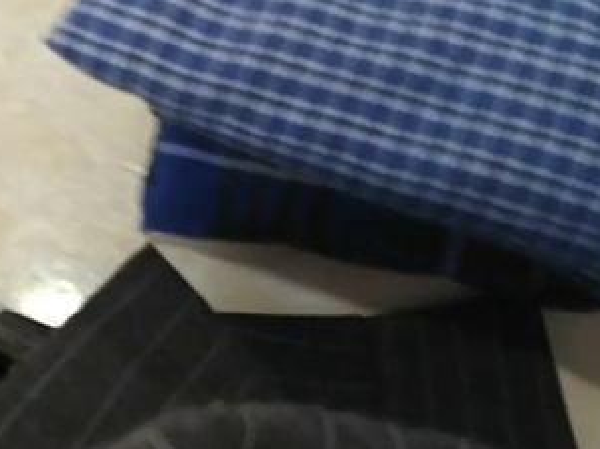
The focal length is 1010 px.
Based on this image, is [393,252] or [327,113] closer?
[327,113]

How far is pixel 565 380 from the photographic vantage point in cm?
30.8

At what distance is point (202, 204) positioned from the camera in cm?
29.9

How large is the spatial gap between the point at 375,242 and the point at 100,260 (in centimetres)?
8.6

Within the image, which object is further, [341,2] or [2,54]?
[2,54]

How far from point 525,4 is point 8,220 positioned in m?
0.17

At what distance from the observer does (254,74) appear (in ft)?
0.76

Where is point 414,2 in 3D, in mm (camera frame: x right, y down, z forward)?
(27, -52, 236)

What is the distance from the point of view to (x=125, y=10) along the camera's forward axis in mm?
230

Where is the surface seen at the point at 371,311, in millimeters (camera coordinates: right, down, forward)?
(22, 27, 310)

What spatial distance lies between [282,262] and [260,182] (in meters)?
0.03

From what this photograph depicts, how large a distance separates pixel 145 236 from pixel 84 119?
0.04 metres

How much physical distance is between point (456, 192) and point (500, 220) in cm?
1.3

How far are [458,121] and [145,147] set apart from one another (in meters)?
0.12

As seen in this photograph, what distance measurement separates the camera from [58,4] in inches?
13.16

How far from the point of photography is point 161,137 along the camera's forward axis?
0.999 ft

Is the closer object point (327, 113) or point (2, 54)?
point (327, 113)

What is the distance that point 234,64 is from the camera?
9.09 inches

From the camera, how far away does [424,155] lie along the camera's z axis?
0.770ft

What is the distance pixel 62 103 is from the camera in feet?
1.06

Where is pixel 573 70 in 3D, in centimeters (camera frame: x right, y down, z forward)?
(6.4, -3.6, 23.4)
